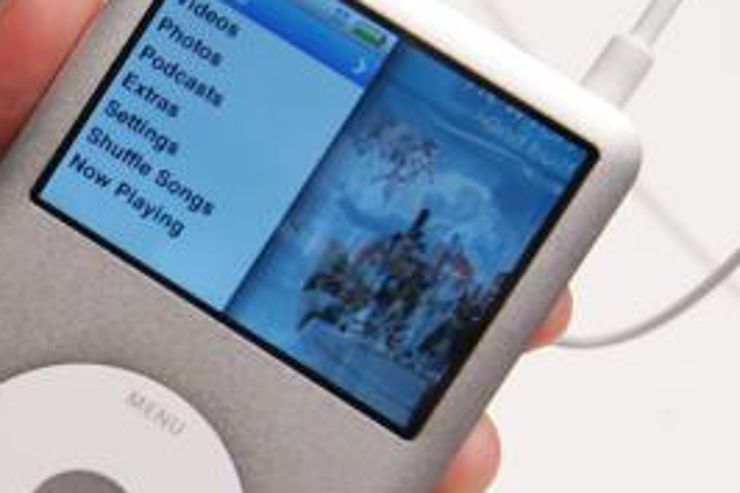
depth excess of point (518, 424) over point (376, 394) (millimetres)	70
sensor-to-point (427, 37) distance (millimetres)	283
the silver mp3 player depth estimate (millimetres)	283
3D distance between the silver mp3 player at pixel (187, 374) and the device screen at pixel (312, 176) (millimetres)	27
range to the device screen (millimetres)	285
